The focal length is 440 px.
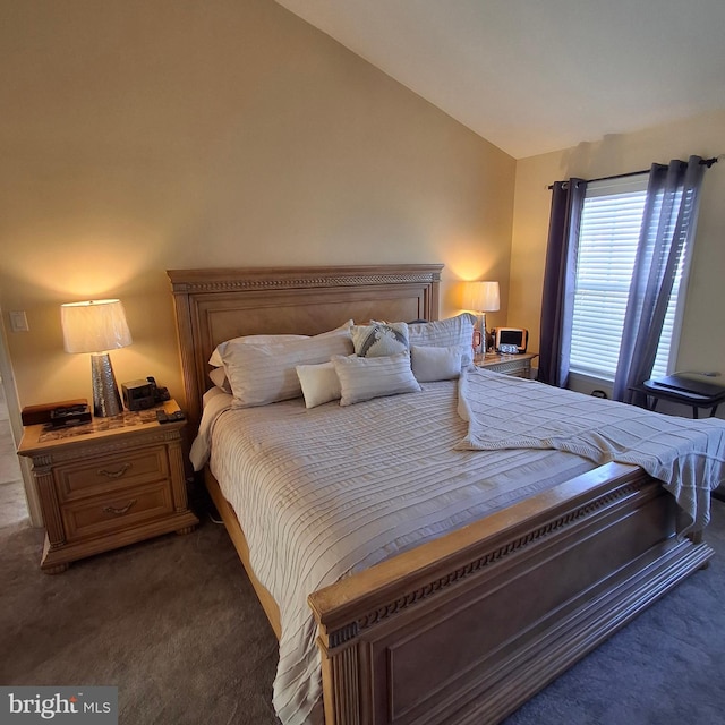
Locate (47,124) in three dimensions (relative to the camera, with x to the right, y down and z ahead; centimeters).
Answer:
(-159, -120, 224)

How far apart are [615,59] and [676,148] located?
768mm

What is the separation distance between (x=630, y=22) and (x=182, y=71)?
7.72ft

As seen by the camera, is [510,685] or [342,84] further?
[342,84]

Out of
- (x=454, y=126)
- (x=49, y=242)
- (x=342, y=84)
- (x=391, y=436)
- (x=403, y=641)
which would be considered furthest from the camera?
(x=454, y=126)

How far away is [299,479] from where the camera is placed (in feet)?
5.21

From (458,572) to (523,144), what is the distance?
3495mm

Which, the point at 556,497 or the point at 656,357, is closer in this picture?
the point at 556,497

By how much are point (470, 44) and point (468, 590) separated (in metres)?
2.92

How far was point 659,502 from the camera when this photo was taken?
6.10 feet

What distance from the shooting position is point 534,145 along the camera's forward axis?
358 centimetres

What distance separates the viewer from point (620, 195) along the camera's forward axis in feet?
10.4

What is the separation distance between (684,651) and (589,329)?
2.39 m

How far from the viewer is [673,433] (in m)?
1.91

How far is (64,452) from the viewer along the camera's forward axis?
7.04 feet

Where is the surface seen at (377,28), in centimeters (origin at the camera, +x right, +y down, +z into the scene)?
(9, -202, 269)

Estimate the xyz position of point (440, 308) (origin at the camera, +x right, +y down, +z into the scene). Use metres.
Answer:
(0.66, -0.46, 3.77)

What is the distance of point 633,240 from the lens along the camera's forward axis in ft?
10.3

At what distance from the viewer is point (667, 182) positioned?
279cm

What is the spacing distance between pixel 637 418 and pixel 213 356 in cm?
228

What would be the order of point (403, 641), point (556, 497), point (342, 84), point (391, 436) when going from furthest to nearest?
point (342, 84) > point (391, 436) > point (556, 497) > point (403, 641)

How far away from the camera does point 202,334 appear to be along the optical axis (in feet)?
8.99

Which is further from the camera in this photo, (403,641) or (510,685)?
(510,685)
